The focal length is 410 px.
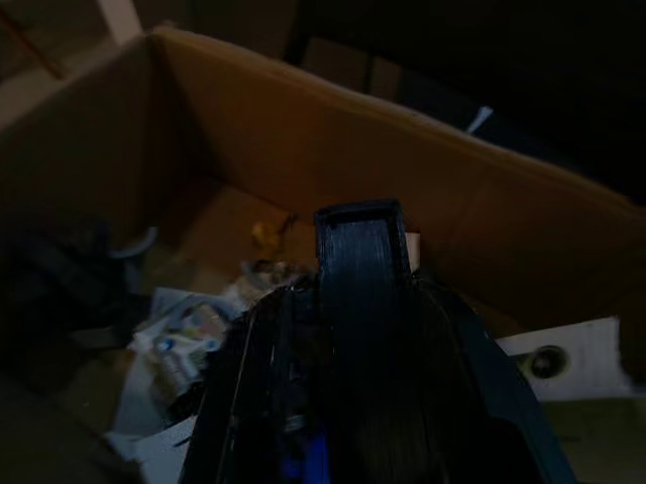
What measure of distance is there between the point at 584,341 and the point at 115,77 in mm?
397

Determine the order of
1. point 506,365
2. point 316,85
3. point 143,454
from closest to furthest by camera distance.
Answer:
point 506,365
point 143,454
point 316,85

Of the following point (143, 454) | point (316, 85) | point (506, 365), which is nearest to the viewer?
point (506, 365)

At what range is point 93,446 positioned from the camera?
0.318 m

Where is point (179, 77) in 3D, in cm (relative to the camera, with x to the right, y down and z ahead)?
(-12.6, -14.1, 36.9)

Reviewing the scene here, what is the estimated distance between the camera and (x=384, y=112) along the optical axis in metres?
0.296

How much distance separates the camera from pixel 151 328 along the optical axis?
360 millimetres

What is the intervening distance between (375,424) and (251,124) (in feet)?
1.053

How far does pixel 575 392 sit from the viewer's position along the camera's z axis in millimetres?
236

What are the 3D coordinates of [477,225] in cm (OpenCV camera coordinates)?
(12.1, -0.9, 32.2)

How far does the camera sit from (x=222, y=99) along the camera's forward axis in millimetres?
362

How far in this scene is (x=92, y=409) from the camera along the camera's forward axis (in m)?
0.343

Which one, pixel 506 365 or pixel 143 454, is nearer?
pixel 506 365

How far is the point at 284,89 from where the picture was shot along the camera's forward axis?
322 mm

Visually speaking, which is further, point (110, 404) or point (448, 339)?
point (110, 404)

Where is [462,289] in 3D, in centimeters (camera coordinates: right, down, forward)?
(13.2, 5.0, 38.9)

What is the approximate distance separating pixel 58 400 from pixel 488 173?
1.262ft

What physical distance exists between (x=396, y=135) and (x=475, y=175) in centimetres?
6.3

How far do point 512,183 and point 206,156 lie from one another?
30.9 centimetres

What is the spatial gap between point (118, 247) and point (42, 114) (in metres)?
0.153

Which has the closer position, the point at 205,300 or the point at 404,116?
the point at 404,116

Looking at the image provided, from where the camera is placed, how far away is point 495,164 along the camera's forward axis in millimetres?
279

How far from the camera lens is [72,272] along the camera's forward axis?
311mm
